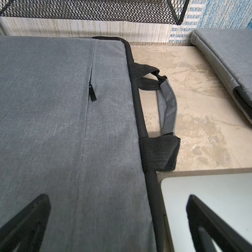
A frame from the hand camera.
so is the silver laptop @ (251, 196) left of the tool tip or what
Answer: No
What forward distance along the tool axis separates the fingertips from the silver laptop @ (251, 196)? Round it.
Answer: 4 cm
